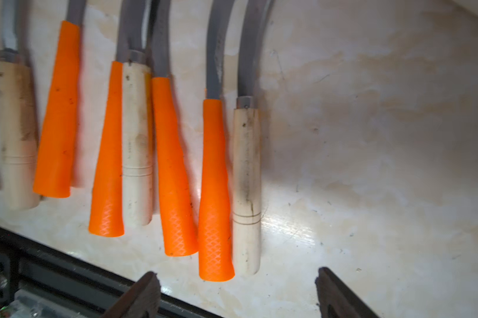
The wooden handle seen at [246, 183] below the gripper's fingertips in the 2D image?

No.

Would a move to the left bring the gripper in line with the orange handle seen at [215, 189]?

Yes.

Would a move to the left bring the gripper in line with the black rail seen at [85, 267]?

Yes.

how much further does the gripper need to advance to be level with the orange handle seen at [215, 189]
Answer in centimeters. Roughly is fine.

8 centimeters ahead.

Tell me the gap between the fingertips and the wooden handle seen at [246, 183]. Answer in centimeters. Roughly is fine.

The fingertips are 7 centimeters from the wooden handle seen at [246, 183].

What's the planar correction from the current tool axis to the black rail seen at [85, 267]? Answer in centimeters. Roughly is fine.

In the tool frame, pointing the fingers straight at the black rail seen at [85, 267] calls for a shift of 17 centimeters left and 10 centimeters down.

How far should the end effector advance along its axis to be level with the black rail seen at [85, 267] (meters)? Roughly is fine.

Around 0.09 meters forward.

